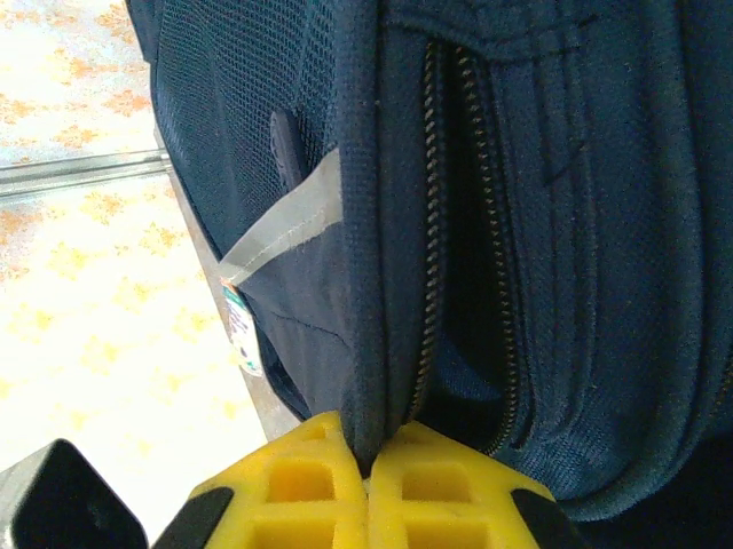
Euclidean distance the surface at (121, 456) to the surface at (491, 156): 27.4 in
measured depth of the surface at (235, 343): 21.7 in
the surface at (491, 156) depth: 2.5 in
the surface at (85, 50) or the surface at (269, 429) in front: The surface at (85, 50)
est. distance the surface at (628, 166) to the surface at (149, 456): 27.7 in
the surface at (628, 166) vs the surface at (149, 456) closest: The surface at (628, 166)
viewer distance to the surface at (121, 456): 23.6 in
